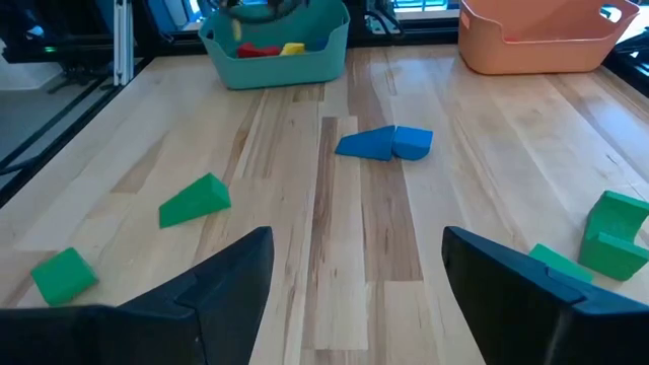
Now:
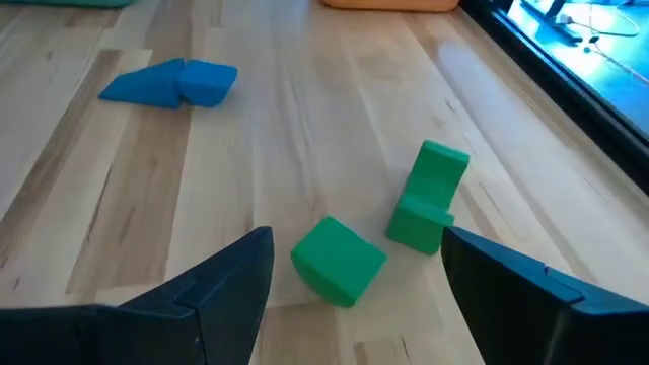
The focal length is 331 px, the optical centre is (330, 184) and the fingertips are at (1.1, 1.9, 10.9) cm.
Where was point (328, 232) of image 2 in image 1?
[543, 255]
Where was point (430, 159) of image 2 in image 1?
[613, 205]
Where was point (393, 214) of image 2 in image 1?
[581, 246]
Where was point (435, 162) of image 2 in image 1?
[618, 208]
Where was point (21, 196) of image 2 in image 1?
[315, 219]
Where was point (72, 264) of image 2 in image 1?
[362, 263]
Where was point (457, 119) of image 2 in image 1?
[621, 170]
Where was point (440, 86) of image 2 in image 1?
[598, 142]
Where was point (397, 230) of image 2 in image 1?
[591, 258]
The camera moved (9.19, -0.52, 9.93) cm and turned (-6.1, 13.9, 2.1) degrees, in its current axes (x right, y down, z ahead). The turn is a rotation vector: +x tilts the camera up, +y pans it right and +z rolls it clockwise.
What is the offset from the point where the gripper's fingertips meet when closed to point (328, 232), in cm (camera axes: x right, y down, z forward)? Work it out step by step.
Match in image 1: (543, 255)
Lens distortion: small
With the camera's turn undone = (543, 255) rotated by (6.1, -13.9, -2.1) degrees = (442, 207)
Parallax in x = 442 - 328 = 114 px
Pixels from centre = 442 - 330 = 112 px
Depth = (focal length * move right - pixels from centre * move ahead) / parallax = (331 * 9.19 - 112 * 9.93) / 114 = (3041.89 - 1112.16) / 114 = 1929.73 / 114 = 16.9 cm
Right of the camera = (x - centre x) * depth / focal length = (328 - 330) * 16.9 / 331 = -0.1 cm
Down from the camera = (y - centre y) * depth / focal length = (232 - 184) * 16.9 / 331 = 2.5 cm
Offset = (right, down, depth) - fingertips = (-0.1, 2.5, 16.9) - (1.1, 1.9, 10.9) = (-1.2, 0.6, 6.0) cm
Would the fingertips close on that exact spot? no
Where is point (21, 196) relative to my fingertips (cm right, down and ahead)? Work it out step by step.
Match in image 1: (315, 219)
Lens distortion: small
With the camera's turn undone = (315, 219) rotated by (6.1, -13.9, -2.1) degrees = (233, 186)
Parallax in x = 233 - 21 = 212 px
Pixels from centre = 233 - 330 = -97 px
Depth = (focal length * move right - pixels from centre * move ahead) / parallax = (331 * 9.19 - (-97) * 9.93) / 212 = (3041.89 - (-963.21)) / 212 = 4005.1 / 212 = 18.9 cm
Right of the camera: about -17.9 cm
Down from the camera: about 0.7 cm
Offset = (right, down, depth) - fingertips = (-17.9, 0.7, 18.9) - (1.1, 1.9, 10.9) = (-19.0, -1.2, 8.0) cm
Would the fingertips close on that exact spot? no
